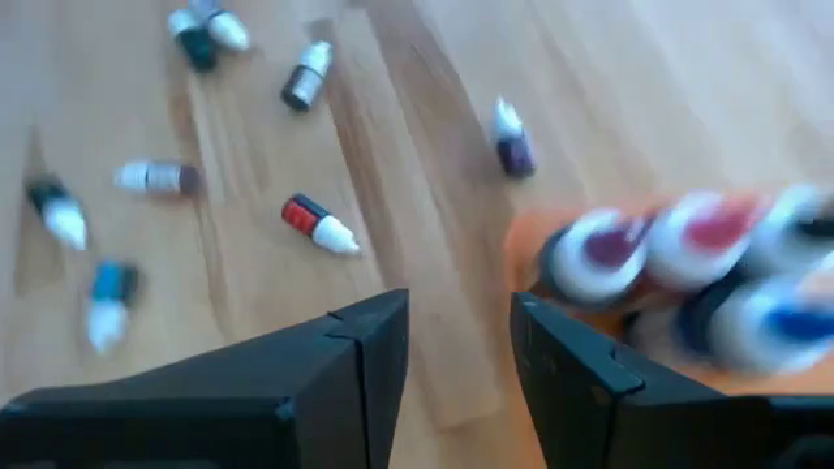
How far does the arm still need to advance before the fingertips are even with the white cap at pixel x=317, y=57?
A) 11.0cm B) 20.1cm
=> B
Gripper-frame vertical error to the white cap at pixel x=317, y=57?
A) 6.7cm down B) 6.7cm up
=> B
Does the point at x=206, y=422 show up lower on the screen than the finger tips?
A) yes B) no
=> A
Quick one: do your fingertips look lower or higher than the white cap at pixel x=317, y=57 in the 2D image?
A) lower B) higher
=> A
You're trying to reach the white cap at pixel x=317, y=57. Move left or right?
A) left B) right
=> A
